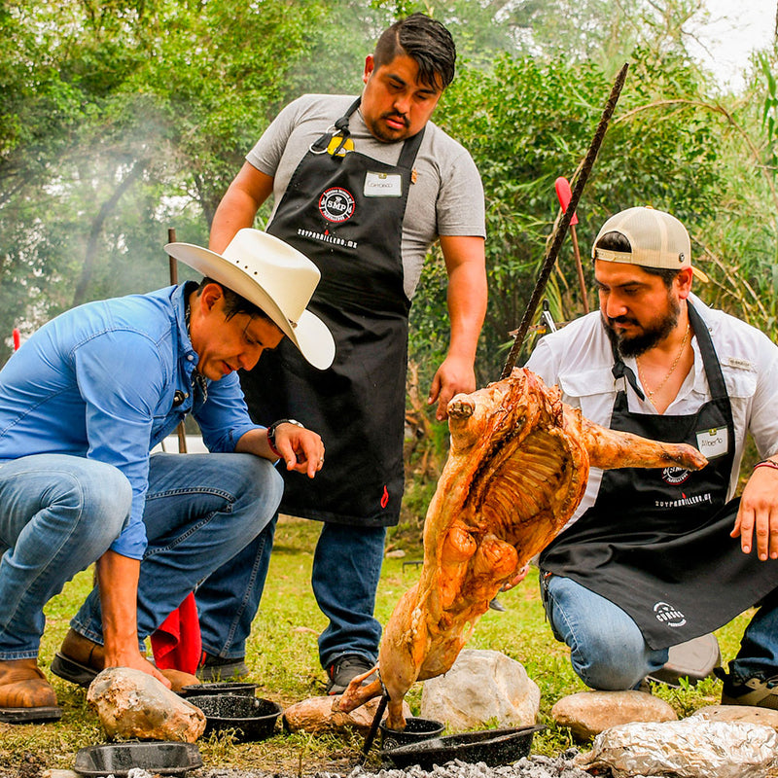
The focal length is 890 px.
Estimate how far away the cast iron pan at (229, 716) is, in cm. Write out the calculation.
Edge pixels: (189, 702), (280, 706)
Physical span ≈ 28.7 cm
Span in pixels = √((280 - 189)² + (706 - 702)²) = 91 px
Depth = focal length · physical span / span in pixels = 890 · 28.7 / 91 = 280.7 cm
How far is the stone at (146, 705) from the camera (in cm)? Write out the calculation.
Edge pixels: (88, 702), (199, 709)
Physical span ≈ 30.8 cm
Span in pixels = √((199 - 88)² + (709 - 702)²) = 111 px
Depth = focal length · physical span / span in pixels = 890 · 30.8 / 111 = 247.0 cm
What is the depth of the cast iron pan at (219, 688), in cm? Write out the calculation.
Edge pixels: (181, 689), (256, 688)
Physical span ≈ 24.7 cm
Span in pixels = √((256 - 181)² + (689 - 688)²) = 75 px
Depth = focal length · physical span / span in pixels = 890 · 24.7 / 75 = 293.1 cm
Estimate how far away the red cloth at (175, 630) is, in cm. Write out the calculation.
Edge pixels: (186, 597), (195, 673)
Physical span ≈ 28.9 cm
Span in pixels = √((195 - 186)² + (673 - 597)²) = 77 px
Depth = focal length · physical span / span in pixels = 890 · 28.9 / 77 = 334.0 cm
